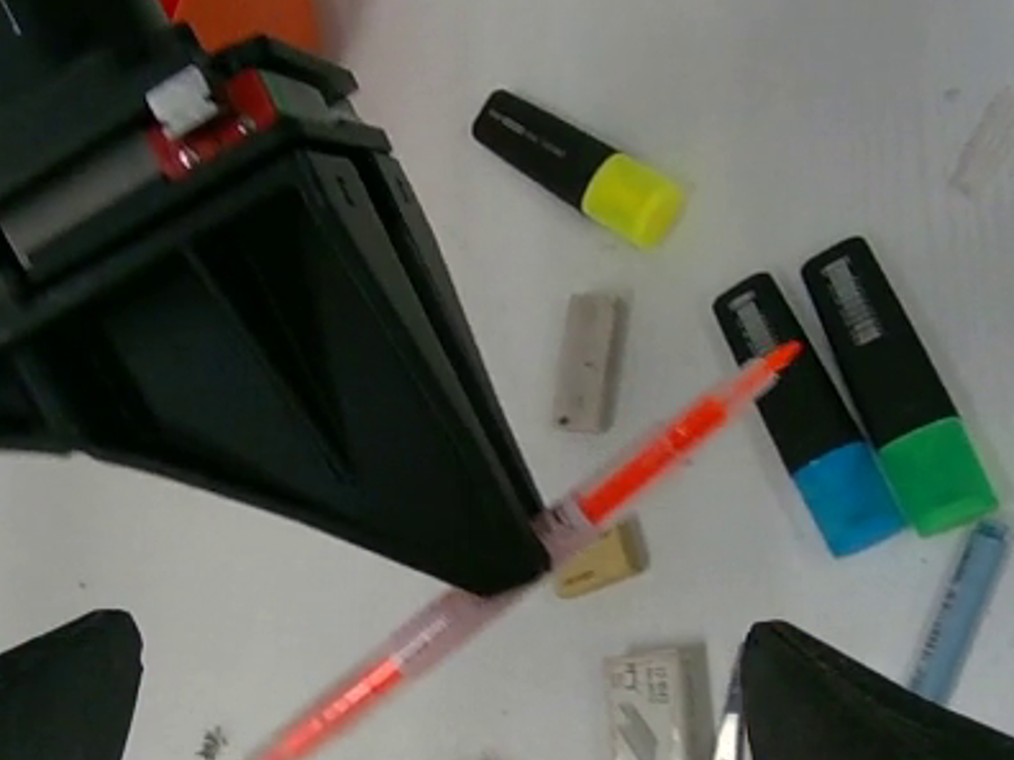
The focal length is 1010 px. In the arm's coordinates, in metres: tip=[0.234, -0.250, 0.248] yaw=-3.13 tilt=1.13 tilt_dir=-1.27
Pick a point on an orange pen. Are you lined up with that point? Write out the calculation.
Orange pen: at (587, 510)
Where the gripper would land, going straight down: (812, 670)
Gap right in the picture ≈ 0.010 m (as if seen from straight overhead; perspective puts the point's pixel left of the landing spot)
Gap up in the picture ≈ 0.024 m
Picture right, in the arm's axes = (cos(yaw), sin(yaw)) = (cos(-3.13), sin(-3.13)) = (-1.000, -0.012)
Picture up, in the arm's axes = (-sin(yaw), cos(yaw)) = (0.012, -1.000)
Move = gap right × picture right + gap up × picture up = 0.010 × (-1.000, -0.012) + 0.024 × (0.012, -1.000) = (-0.010, -0.024) m
Goal = tip + move = (0.234, -0.250) + (-0.010, -0.024) = (0.224, -0.274) m
Distance to move = √((-0.010)² + (-0.024)²) = 0.026 m
Lined up (within 0.02 m)? 0.026 ≥ 0.02, so no
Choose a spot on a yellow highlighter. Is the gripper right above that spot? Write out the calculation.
Yellow highlighter: at (620, 190)
Where the gripper would land, going straight down: (812, 670)
Gap right in the picture ≈ -0.056 m
Gap up in the picture ≈ 0.183 m
Picture right, in the arm's axes = (cos(yaw), sin(yaw)) = (cos(-3.13), sin(-3.13)) = (-1.000, -0.012)
Picture up, in the arm's axes = (-sin(yaw), cos(yaw)) = (0.012, -1.000)
Move = gap right × picture right + gap up × picture up = -0.056 × (-1.000, -0.012) + 0.183 × (0.012, -1.000) = (0.058, -0.182) m
Goal = tip + move = (0.234, -0.250) + (0.058, -0.182) = (0.292, -0.432) m
Distance to move = √(0.058² + (-0.182)²) = 0.191 m
Lined up (within 0.02 m)? 0.191 ≥ 0.02, so no
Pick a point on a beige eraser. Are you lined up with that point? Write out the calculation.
Beige eraser: at (615, 559)
Where the gripper would land, going straight down: (812, 670)
Gap right in the picture ≈ -0.068 m
Gap up in the picture ≈ 0.043 m
Picture right, in the arm's axes = (cos(yaw), sin(yaw)) = (cos(-3.13), sin(-3.13)) = (-1.000, -0.012)
Picture up, in the arm's axes = (-sin(yaw), cos(yaw)) = (0.012, -1.000)
Move = gap right × picture right + gap up × picture up = -0.068 × (-1.000, -0.012) + 0.043 × (0.012, -1.000) = (0.069, -0.042) m
Goal = tip + move = (0.234, -0.250) + (0.069, -0.042) = (0.303, -0.292) m
Distance to move = √(0.069² + (-0.042)²) = 0.081 m
Lined up (within 0.02 m)? 0.081 ≥ 0.02, so no
